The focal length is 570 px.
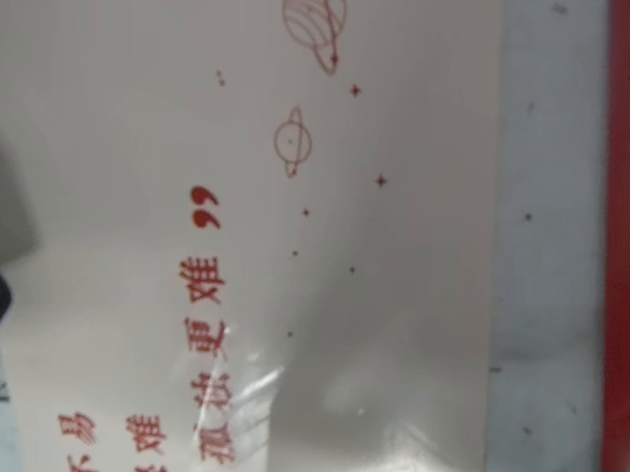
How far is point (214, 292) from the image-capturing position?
0.339 ft

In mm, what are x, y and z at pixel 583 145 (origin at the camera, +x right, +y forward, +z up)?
(39, 77, 12)

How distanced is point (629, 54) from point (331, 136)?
0.044 meters

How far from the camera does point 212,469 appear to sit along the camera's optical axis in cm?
11.4

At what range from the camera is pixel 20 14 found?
4.04 inches

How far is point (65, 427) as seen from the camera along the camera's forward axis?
122 mm

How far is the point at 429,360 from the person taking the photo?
0.093 metres

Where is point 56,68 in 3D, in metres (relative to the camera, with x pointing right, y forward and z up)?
(-0.043, 0.103, 0.027)

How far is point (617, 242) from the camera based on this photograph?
3.06 inches

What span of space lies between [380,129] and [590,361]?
47 millimetres

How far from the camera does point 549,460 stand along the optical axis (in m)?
0.090

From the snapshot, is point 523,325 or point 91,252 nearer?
point 523,325

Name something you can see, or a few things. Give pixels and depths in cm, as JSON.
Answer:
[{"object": "planet card", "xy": [223, 158], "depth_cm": 9.6}]

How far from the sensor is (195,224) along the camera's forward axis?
10.1 centimetres

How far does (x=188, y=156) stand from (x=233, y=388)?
40mm

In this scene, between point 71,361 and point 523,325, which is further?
point 71,361

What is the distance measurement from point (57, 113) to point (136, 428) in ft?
0.187
